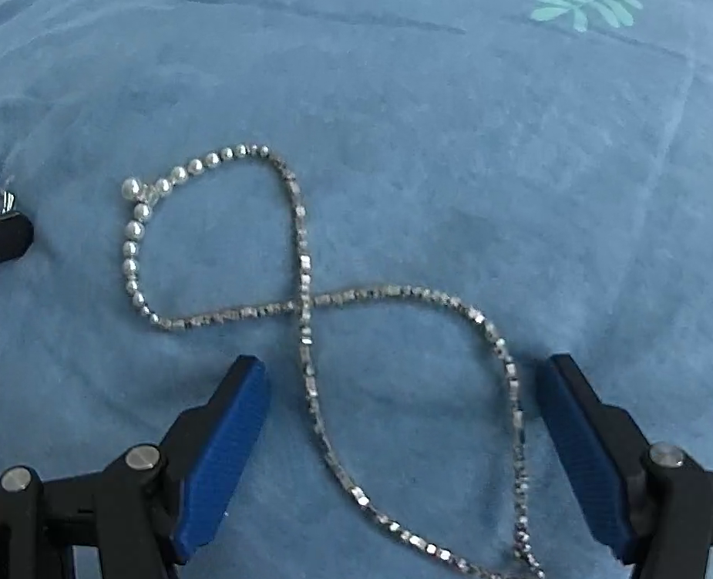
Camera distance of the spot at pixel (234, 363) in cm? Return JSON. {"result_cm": 11.2}
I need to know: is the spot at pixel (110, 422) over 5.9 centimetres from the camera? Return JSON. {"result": true}
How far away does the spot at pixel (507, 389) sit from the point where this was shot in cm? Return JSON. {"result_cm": 10.9}
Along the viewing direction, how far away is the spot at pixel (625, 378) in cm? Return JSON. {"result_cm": 10.5}
